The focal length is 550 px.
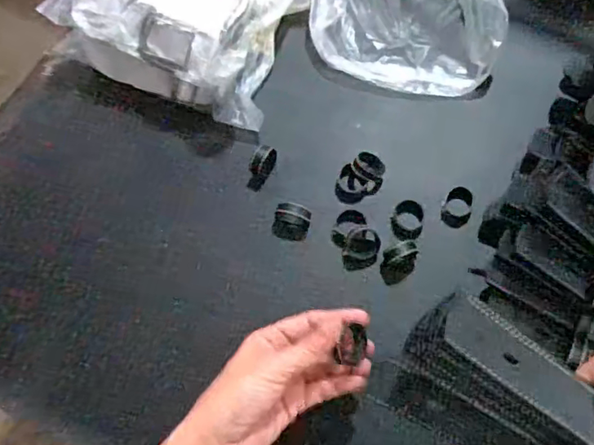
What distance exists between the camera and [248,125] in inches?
22.28

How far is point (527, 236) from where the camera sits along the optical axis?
0.436m

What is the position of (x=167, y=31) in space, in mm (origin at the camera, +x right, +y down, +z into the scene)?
(-114, -176, 515)

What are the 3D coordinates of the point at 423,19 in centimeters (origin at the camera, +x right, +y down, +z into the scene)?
(14.3, -22.9, 59.3)

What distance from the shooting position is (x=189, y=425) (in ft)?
1.273

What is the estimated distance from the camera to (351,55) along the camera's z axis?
1.924 ft

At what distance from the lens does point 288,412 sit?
1.436 ft

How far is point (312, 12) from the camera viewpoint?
0.575 m

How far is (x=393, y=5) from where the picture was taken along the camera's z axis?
1.948ft

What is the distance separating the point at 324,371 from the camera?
447 mm

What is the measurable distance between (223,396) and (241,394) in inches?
0.49

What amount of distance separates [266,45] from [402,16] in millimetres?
156

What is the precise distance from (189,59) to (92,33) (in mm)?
97

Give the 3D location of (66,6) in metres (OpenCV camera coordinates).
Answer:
(-0.215, -0.209, 0.550)

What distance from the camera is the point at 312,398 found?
0.442 m
